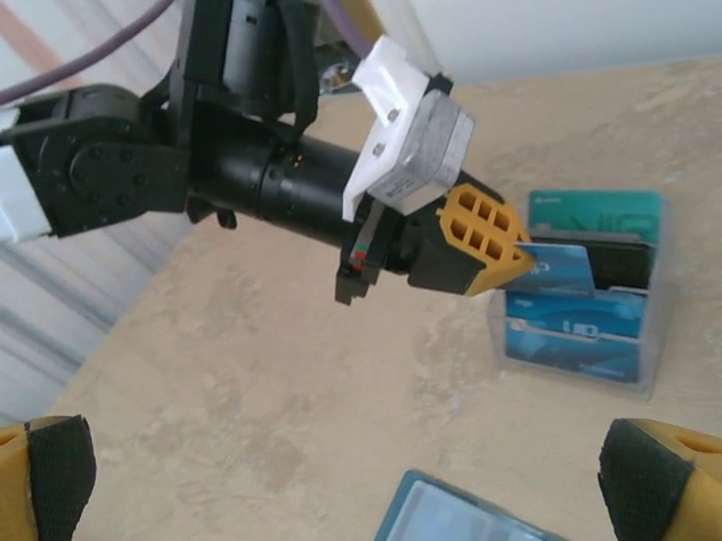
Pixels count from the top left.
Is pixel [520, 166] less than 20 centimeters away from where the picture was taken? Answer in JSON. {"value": false}
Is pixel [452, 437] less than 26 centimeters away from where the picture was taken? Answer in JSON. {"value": false}
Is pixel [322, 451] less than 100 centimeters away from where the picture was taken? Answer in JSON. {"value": true}
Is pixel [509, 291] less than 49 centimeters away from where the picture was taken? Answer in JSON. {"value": true}
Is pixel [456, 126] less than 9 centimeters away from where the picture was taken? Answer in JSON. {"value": false}
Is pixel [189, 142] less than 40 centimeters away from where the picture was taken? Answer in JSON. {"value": true}
